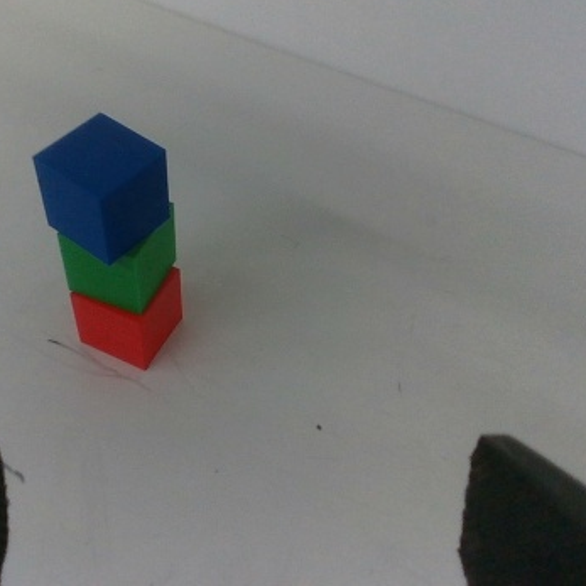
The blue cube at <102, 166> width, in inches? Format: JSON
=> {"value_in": 3}
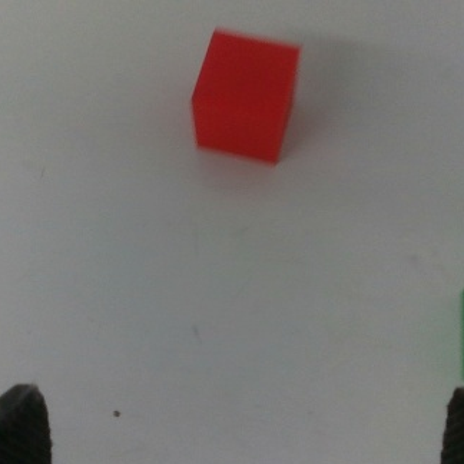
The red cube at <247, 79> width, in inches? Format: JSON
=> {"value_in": 2}
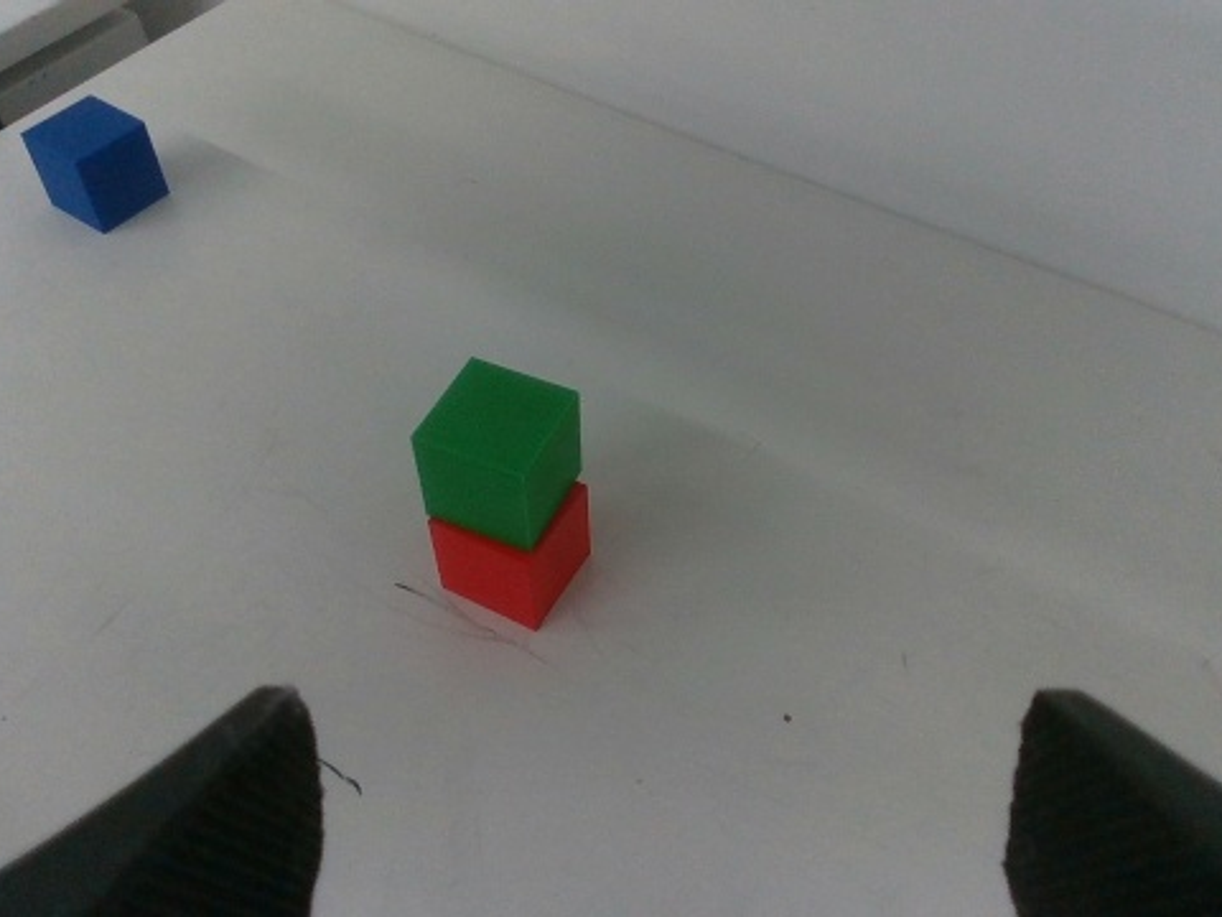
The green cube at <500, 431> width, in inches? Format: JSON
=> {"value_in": 3}
